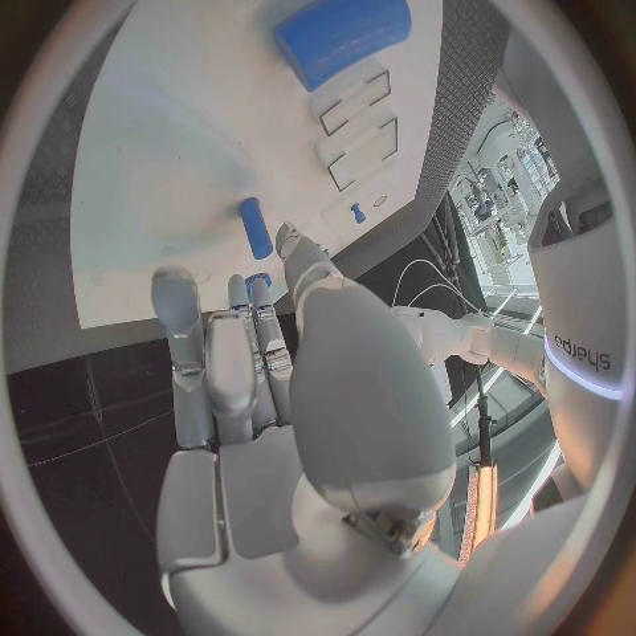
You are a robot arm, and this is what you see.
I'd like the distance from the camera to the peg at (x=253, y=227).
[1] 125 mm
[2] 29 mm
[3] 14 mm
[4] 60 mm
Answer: 1
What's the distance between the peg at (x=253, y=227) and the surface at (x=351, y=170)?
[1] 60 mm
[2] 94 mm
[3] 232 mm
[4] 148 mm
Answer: 2
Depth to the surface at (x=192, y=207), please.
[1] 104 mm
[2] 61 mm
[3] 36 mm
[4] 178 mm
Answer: 1
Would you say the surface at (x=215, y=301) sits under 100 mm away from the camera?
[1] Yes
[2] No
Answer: 2
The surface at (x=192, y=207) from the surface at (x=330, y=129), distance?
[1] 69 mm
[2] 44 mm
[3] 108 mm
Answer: 3
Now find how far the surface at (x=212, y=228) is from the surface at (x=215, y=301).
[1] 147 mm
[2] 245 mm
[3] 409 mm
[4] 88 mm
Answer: 1
